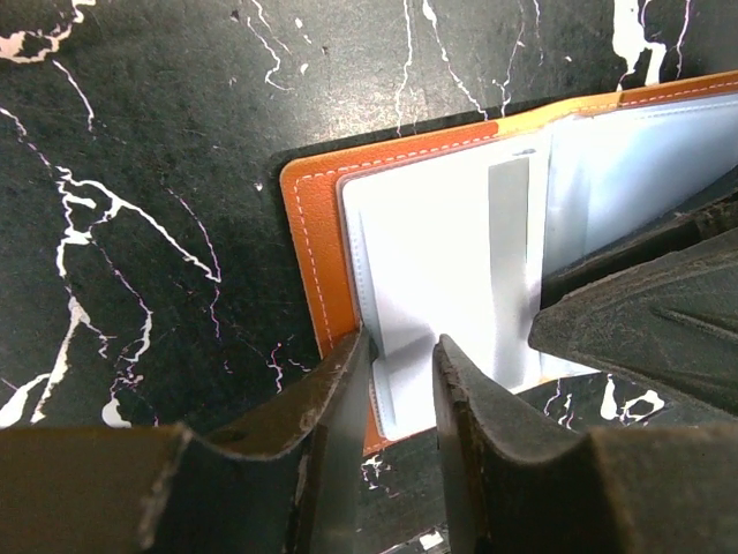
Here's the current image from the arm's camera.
Would you say the wallet is less than 0.075 metres from the gripper's fingertips? True or false? Answer: True
